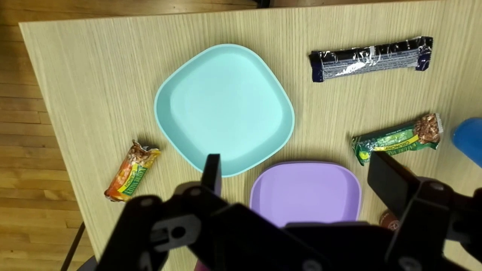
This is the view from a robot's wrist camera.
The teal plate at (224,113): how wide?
18.6 cm
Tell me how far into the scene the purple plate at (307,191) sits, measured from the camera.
48.3 cm
